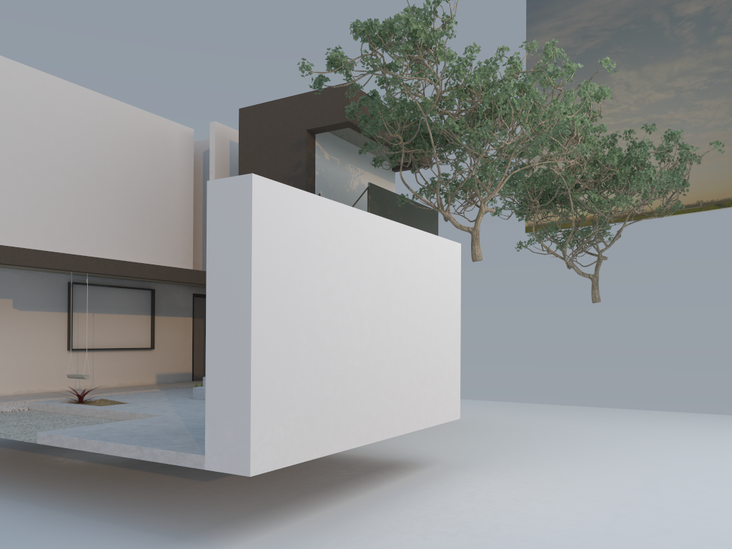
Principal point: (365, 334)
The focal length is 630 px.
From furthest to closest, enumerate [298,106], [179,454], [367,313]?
1. [298,106]
2. [367,313]
3. [179,454]

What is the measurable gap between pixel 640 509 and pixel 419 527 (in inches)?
94.2

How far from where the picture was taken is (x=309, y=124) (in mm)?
12246

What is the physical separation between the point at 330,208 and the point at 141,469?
14.9 feet

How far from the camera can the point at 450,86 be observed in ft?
30.5

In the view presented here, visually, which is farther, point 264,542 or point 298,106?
point 298,106

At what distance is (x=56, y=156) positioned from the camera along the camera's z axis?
11.6 meters

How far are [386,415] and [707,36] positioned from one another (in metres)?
18.1

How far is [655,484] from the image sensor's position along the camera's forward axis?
24.7 feet

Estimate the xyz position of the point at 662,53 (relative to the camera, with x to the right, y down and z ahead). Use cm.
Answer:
(915, -868, 1950)

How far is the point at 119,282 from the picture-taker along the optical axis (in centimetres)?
1282

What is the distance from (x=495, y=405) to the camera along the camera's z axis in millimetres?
16173

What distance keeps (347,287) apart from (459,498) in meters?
2.61

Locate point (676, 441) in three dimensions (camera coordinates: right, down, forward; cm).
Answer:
(526, 181, 1068)

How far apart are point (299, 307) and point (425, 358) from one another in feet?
8.40

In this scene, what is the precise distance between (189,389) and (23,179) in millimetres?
4703

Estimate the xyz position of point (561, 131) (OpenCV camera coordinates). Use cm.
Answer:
(348, -360, 1125)

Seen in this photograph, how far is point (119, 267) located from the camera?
10.5 meters

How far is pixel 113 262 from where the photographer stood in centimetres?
1040

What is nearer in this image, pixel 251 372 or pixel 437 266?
pixel 251 372

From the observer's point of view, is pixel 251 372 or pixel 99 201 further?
pixel 99 201

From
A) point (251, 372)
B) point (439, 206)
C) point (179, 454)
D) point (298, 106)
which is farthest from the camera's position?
point (298, 106)

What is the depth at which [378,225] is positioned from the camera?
21.6 ft
